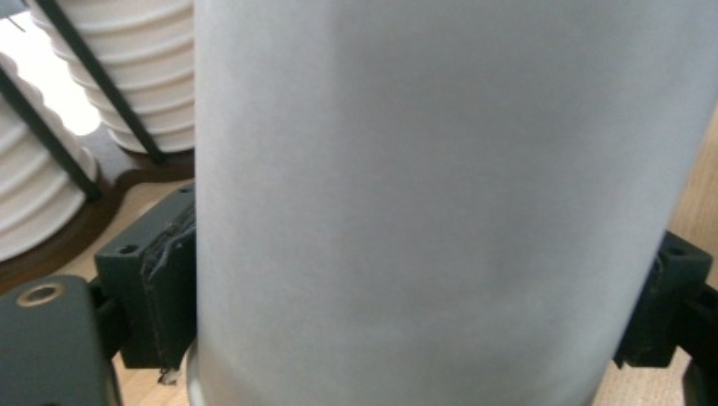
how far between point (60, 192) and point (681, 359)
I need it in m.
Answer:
~0.280 meters
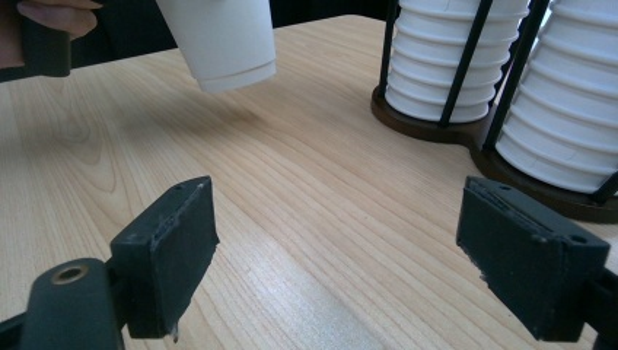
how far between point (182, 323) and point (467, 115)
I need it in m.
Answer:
~0.229 meters
